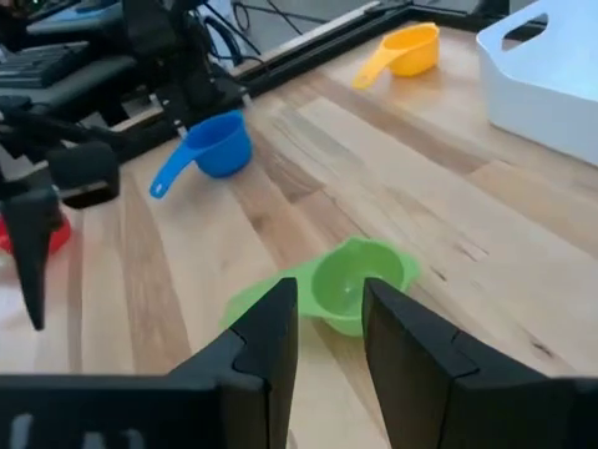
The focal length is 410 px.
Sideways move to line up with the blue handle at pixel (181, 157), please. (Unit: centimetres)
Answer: 13.7 cm left.
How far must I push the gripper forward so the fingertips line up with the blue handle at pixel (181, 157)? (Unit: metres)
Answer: 0.352 m.
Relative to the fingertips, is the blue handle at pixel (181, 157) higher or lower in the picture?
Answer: Higher.
